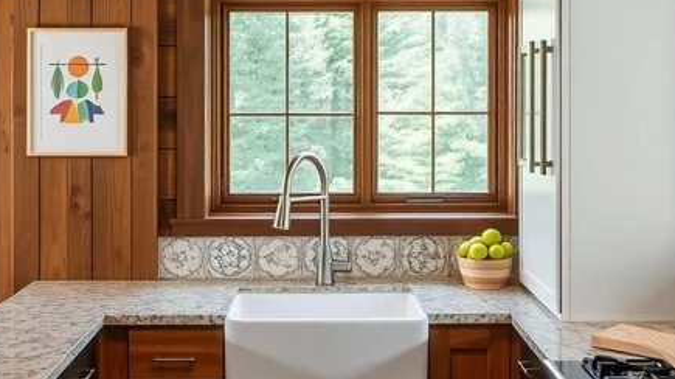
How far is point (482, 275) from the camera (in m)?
3.385
